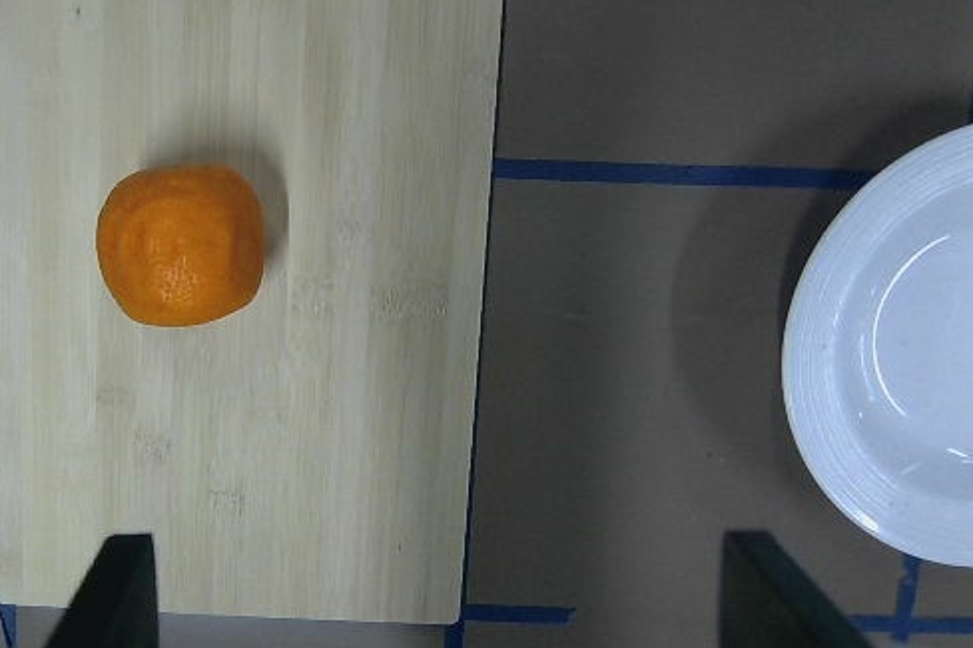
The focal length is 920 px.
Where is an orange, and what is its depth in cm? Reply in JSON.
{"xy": [178, 230], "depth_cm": 38.4}
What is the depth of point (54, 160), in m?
0.451
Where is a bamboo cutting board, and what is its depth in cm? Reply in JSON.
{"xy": [288, 439], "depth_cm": 47.1}
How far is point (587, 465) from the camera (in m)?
0.483
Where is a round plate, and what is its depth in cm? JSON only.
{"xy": [886, 351], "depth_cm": 46.4}
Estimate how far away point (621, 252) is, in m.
0.465
